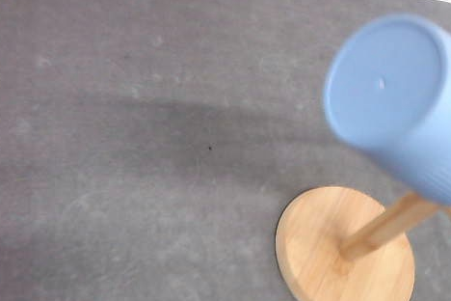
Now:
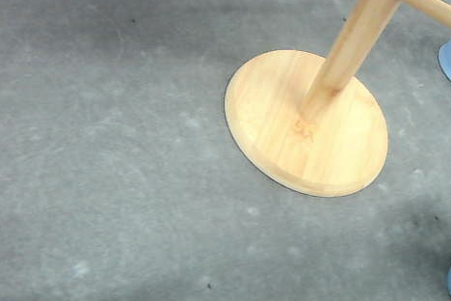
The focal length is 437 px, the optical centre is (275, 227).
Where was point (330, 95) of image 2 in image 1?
[369, 248]
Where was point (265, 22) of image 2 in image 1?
[321, 153]
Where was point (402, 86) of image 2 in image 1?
[434, 223]
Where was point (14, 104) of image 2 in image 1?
[104, 226]
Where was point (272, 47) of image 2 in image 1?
[324, 179]
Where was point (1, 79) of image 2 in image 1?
[95, 201]
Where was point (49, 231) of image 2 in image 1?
out of view
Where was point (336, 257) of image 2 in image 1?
out of view
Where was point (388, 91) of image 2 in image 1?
[421, 228]
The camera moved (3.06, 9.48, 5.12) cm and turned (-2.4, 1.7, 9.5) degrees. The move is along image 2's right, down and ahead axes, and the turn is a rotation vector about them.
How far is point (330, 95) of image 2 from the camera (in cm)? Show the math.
In image 1: (369, 248)
Lens distortion: small
With the camera's turn undone = (369, 248) rotated by (2.4, -1.7, -9.5) degrees = (356, 215)
Shift in y = 215 − 95 = 120 px
Pixels from centre = 215 − 227 = -12 px
Depth = (focal length × move down − pixels from centre × move ahead) ÷ shift = (437 × 9.48 − (-12) × 5.12) ÷ 120 = (4142.76 − (-61.44)) ÷ 120 = 4204.2 ÷ 120 = 35.0 cm
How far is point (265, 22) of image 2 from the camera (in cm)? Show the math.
In image 1: (321, 153)
Lens distortion: small
With the camera's turn undone = (321, 153) rotated by (2.4, -1.7, -9.5) degrees = (294, 129)
Shift in y = 129 − 22 = 107 px
Pixels from centre = 129 − 227 = -98 px
Depth = (focal length × move down − pixels from centre × move ahead) ÷ shift = (437 × 9.48 − (-98) × 5.12) ÷ 107 = (4142.76 − (-501.76)) ÷ 107 = 4644.52 ÷ 107 = 43.4 cm
